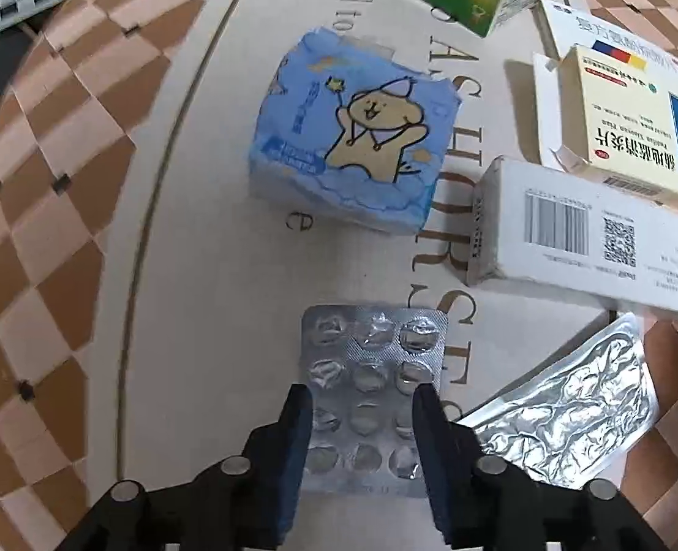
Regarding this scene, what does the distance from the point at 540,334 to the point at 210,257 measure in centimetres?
13.5

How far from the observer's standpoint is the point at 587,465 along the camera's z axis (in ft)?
0.386

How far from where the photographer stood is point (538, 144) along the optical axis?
0.146m

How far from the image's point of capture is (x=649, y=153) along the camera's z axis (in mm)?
125

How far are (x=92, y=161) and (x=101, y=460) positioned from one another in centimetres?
14.7

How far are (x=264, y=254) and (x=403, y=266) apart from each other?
5.4 centimetres

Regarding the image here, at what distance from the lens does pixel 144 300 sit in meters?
0.143

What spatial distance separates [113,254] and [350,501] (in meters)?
0.145

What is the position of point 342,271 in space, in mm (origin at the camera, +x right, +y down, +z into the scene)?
(1, -1, 142)

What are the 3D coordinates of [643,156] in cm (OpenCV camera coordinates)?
(14.0, -5.8, 12.5)

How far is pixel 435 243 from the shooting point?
0.143m

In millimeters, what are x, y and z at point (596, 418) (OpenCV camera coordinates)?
(107, 59, 121)

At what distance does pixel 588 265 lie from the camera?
0.112 meters

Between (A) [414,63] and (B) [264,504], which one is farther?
(A) [414,63]

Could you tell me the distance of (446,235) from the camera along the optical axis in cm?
14.3

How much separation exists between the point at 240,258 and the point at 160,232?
4.0 centimetres

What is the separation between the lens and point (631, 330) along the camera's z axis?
0.125m

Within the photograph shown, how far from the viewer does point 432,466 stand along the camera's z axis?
79 mm

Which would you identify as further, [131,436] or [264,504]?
[131,436]

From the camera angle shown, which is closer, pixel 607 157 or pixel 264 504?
pixel 264 504

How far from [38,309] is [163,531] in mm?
151
